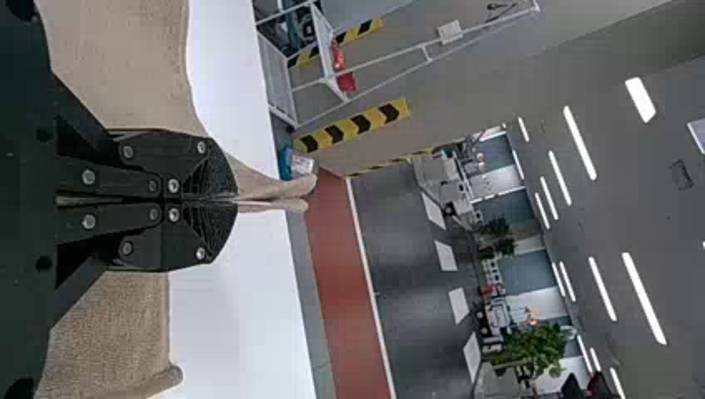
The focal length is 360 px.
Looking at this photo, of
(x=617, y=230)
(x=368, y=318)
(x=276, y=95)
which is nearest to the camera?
(x=276, y=95)

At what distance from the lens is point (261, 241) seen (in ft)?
1.499

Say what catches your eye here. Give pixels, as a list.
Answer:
- towel (125,57)

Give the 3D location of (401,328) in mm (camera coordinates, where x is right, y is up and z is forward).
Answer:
(427, -1278, 3532)

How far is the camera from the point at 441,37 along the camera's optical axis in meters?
2.003

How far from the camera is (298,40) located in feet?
8.554

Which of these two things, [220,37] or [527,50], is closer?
[220,37]

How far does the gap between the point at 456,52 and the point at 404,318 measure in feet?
8.655

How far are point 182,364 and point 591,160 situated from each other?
6509 mm

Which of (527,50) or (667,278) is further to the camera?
(667,278)

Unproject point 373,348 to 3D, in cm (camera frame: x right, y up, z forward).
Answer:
(11.7, -115.0, 275.4)

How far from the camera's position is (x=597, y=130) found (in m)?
4.897

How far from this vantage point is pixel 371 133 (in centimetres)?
239.4

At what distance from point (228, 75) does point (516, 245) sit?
14150mm

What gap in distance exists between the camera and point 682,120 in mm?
2934

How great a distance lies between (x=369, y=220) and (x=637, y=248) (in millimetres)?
3810

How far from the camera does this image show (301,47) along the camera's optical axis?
2616mm

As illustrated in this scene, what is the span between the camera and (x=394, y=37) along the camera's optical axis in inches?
89.55
